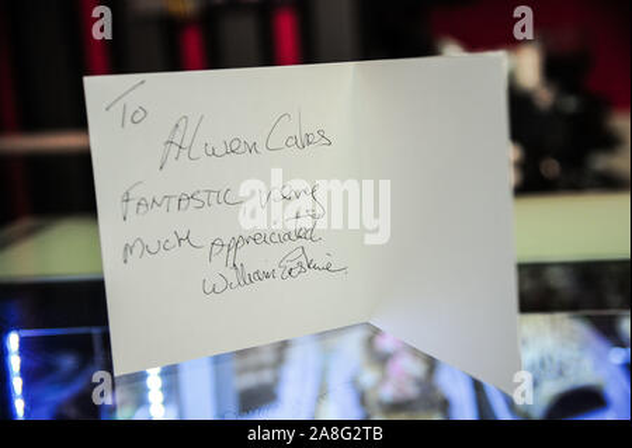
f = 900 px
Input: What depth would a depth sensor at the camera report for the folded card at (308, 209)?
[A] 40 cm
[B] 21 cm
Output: A
